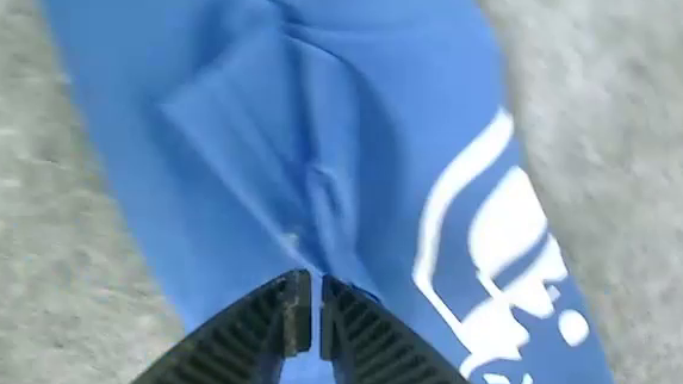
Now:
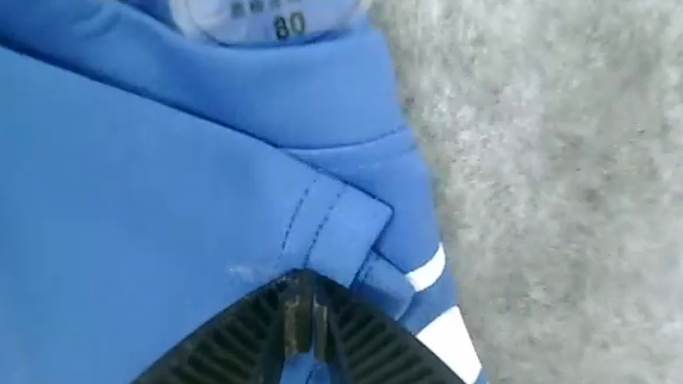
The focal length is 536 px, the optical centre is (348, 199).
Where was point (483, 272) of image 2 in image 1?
[550, 141]
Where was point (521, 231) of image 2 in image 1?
[582, 105]
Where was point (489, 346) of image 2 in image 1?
[555, 204]
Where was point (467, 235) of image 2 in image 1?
[536, 110]
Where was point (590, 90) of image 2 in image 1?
out of view
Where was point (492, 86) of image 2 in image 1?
out of view
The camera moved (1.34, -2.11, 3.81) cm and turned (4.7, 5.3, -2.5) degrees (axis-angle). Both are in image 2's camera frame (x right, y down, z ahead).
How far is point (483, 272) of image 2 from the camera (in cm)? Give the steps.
Same point in image 1: (550, 141)
Lens distortion: small
Without the rotation = (550, 141) rotated by (-4.7, -5.3, 2.5) degrees = (496, 194)
Parallax in y = 194 - 272 = -78 px
Pixels from centre = 194 - 199 = -5 px
Depth = (focal length * move down - pixels from centre * move ahead) / parallax = (536 * (-2.11) - (-5) * 3.81) / (-78) = (-1130.96 - (-19.05)) / (-78) = -1111.91 / (-78) = 14.3 cm
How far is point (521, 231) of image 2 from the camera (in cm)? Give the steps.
Same point in image 1: (582, 105)
Lens distortion: small
Without the rotation = (582, 105) rotated by (-4.7, -5.3, 2.5) degrees = (526, 161)
Parallax in y = 161 - 231 = -70 px
Pixels from centre = 161 - 199 = -38 px
Depth = (focal length * move down - pixels from centre * move ahead) / parallax = (536 * (-2.11) - (-38) * 3.81) / (-70) = (-1130.96 - (-144.78)) / (-70) = -986.18 / (-70) = 14.1 cm
